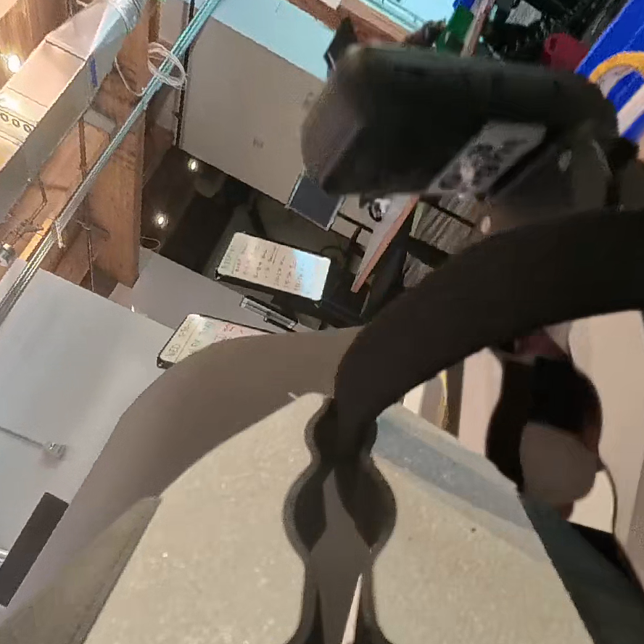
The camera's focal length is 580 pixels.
Q: I want to know how far the point at column 614, row 257 is from the point at column 196, row 629.
1) 0.05 m
2) 0.11 m
3) 0.16 m
4) 0.07 m
A: 4
Q: At what distance from the camera does the point at column 590, row 29 appear?
1) 1.90 m
2) 3.90 m
3) 7.99 m
4) 16.36 m
A: 2
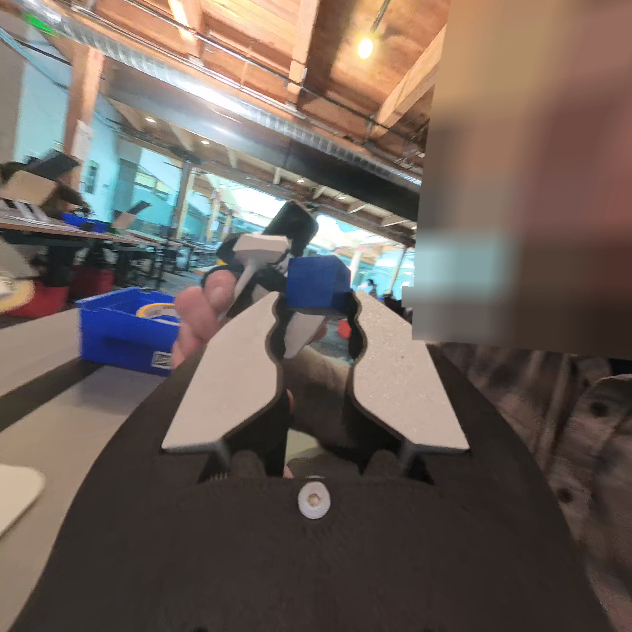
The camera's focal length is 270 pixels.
Q: I want to know how far the point at column 117, row 30 is from the point at column 76, row 322.
1) 4.43 m
2) 2.75 m
A: 1
Q: At what distance from the camera does the point at column 6, row 169 appear?
1) 2.49 m
2) 1.67 m
3) 1.12 m
A: 1
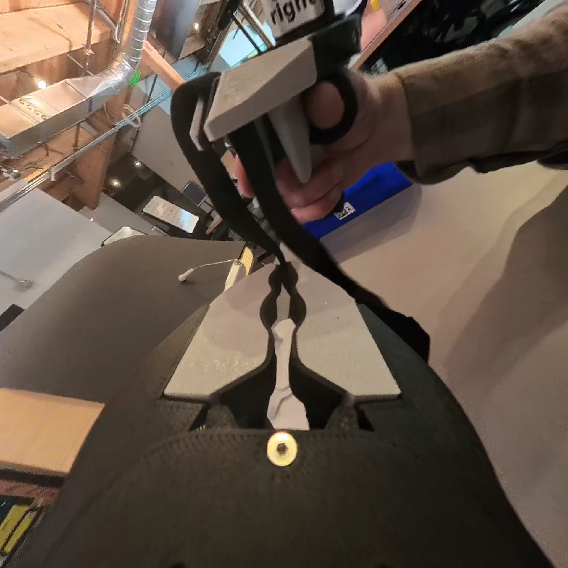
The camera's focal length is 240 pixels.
Q: I want to know how far the point at column 278, row 362 is from the point at column 470, row 172.
1) 0.44 m
2) 0.24 m
A: 1
Q: At what distance from the camera does the point at column 534, row 509 appear?
1) 0.09 m
2) 0.16 m
A: 2
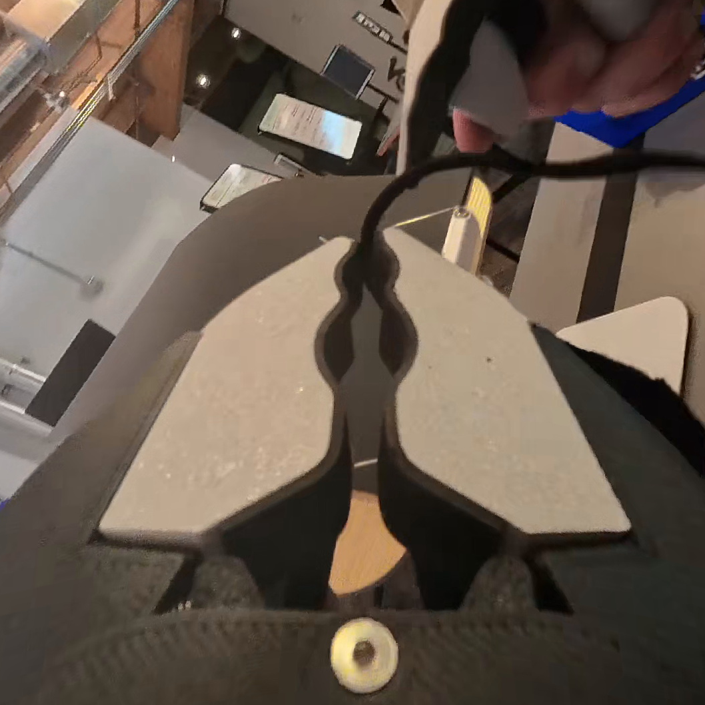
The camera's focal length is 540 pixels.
Q: I want to know how far the point at column 44, row 348 is from the point at column 664, row 18.
1) 7.98 m
2) 4.69 m
A: 2
Q: At what distance from the camera does the point at column 337, row 202 appear?
1) 0.48 m
2) 1.24 m
3) 0.77 m
A: 1
